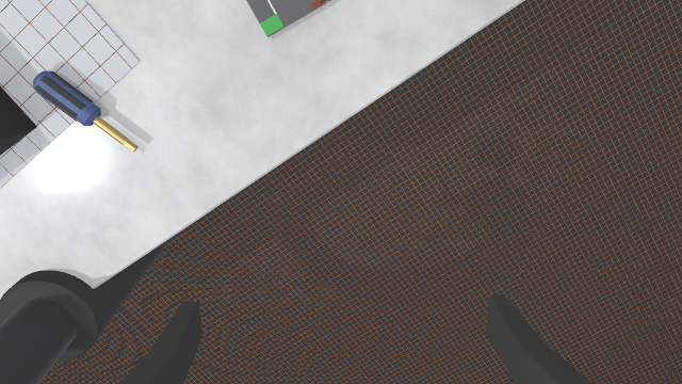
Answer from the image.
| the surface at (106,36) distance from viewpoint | 0.37 m |
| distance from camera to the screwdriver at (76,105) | 0.37 m |
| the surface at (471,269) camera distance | 1.52 m |
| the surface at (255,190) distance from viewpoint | 1.42 m |
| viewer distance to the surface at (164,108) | 0.39 m |
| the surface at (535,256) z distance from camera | 1.51 m |
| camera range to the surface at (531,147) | 1.38 m |
